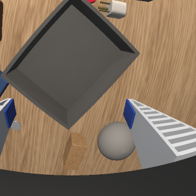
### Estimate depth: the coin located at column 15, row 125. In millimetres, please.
Approximately 262 mm.

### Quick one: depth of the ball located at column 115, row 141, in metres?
Approximately 0.244 m.

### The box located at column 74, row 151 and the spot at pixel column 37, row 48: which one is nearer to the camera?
The spot at pixel column 37, row 48.

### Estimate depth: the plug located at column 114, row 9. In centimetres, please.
Approximately 19.9 cm.

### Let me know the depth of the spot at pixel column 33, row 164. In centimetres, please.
Approximately 30.3 cm.

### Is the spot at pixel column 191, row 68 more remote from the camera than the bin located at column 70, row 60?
Yep.

